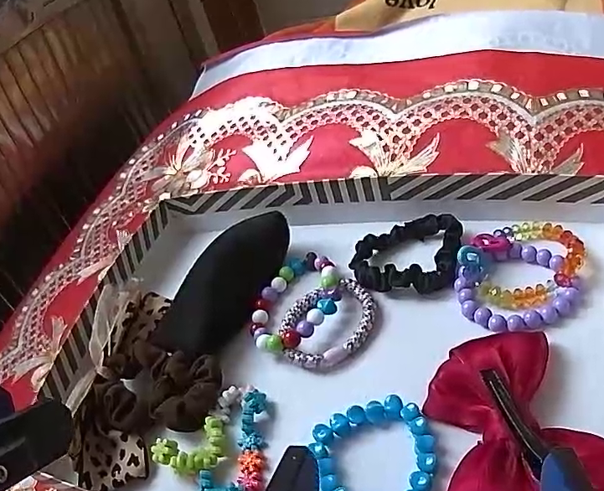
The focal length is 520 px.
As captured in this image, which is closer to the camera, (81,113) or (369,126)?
(369,126)

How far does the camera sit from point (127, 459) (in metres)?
0.252

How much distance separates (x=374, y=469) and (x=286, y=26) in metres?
0.805

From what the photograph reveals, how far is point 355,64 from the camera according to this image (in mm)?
458

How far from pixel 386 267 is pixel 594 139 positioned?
186mm

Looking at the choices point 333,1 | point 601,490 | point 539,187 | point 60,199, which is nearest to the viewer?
point 601,490

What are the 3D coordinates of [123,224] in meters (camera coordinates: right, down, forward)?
(-0.171, -0.024, 0.474)

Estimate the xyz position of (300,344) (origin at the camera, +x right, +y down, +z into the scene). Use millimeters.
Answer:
(-1, 55, 283)

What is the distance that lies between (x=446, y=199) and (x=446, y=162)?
63 millimetres

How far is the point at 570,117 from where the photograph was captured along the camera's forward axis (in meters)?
0.335

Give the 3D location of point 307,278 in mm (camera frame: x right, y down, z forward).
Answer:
(4, 21, 322)

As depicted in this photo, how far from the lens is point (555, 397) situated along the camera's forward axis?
0.677 feet

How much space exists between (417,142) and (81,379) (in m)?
0.284

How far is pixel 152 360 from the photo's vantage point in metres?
0.286

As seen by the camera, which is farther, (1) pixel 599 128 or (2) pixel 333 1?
(2) pixel 333 1

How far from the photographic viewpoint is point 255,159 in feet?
1.475

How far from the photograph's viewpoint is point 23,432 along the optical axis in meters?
0.132

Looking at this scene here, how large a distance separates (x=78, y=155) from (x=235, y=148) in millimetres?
299

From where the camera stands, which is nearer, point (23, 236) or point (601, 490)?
point (601, 490)

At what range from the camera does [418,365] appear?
247 mm

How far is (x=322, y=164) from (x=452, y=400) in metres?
0.242

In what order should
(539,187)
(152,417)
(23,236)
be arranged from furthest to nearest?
(23,236) → (539,187) → (152,417)

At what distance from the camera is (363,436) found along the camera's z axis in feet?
0.744
